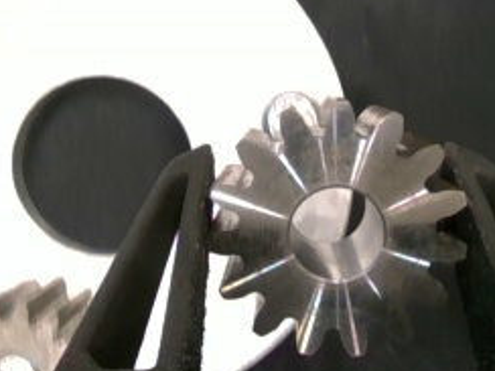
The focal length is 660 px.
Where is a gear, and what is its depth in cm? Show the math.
Position in the image: (358, 266)
Edge pixels: (290, 318), (393, 113)
Span in pixels = sqrt((393 - 290)**2 + (318 - 113)**2) = 229 px
Real span ~ 3.7 cm
Depth = focal length * real span / span in pixels = 660 * 3.7 / 229 = 10.7 cm
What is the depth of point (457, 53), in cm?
18.0
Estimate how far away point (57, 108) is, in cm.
18.6
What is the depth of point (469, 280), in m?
0.103
